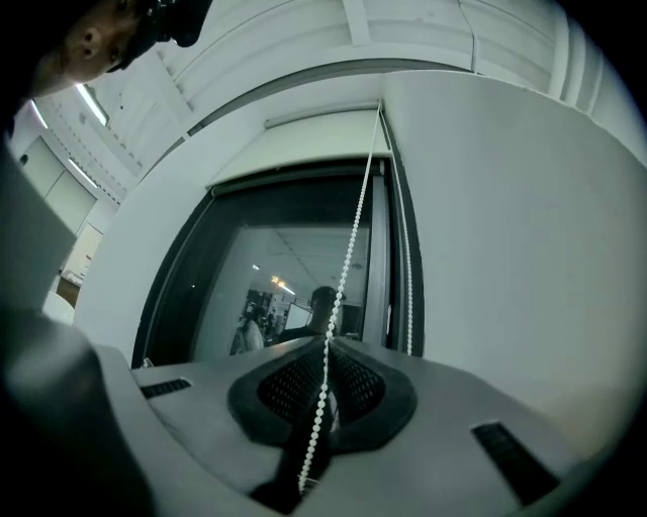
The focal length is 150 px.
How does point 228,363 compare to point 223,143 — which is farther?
point 223,143

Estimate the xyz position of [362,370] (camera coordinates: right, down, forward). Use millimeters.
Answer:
(20, 57, 68)

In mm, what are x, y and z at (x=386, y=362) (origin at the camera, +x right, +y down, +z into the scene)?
(31, 51, 64)

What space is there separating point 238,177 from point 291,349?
0.640 metres

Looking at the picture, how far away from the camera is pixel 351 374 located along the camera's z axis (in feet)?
0.247

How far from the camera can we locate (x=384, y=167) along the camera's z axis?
0.390m

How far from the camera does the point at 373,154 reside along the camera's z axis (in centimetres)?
38.5

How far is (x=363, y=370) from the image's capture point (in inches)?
2.64

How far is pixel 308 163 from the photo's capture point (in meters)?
0.433

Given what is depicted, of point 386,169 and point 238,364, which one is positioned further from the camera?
point 386,169

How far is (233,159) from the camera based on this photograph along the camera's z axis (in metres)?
0.614

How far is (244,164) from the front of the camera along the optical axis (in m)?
0.532

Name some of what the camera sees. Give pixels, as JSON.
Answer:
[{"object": "rolled-up blind", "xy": [324, 137]}, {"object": "chain", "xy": [349, 252]}]

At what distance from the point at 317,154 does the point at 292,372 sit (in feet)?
1.730

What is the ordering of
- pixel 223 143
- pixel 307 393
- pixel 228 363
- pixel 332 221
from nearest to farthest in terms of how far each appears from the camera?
pixel 228 363
pixel 307 393
pixel 332 221
pixel 223 143

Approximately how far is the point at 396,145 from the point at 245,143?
786mm

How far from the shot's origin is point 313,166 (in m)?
0.435

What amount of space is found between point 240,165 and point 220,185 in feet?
0.388
